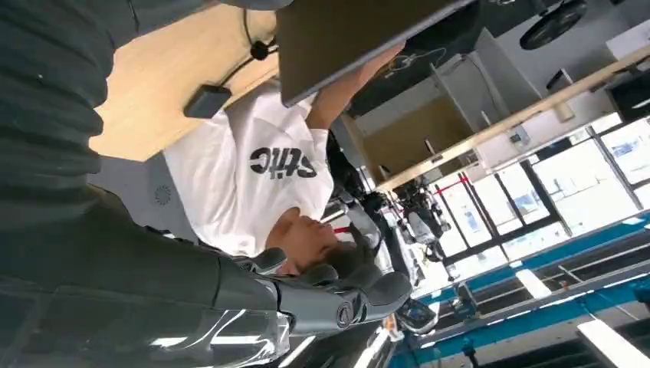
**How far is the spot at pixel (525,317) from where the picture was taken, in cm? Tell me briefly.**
It's about 392 cm away.

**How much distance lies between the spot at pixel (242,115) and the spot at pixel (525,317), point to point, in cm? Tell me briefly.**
~444 cm

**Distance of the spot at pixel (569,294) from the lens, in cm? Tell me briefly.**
The depth is 373 cm.

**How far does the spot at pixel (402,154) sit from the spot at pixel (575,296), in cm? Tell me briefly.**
approx 272 cm

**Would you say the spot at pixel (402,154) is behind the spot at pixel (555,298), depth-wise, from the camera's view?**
nope

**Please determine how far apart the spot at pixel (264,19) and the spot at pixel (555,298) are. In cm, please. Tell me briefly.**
Roughly 460 cm.

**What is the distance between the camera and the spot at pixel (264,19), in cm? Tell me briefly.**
Estimated at 43 cm.

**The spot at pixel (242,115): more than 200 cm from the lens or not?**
nope

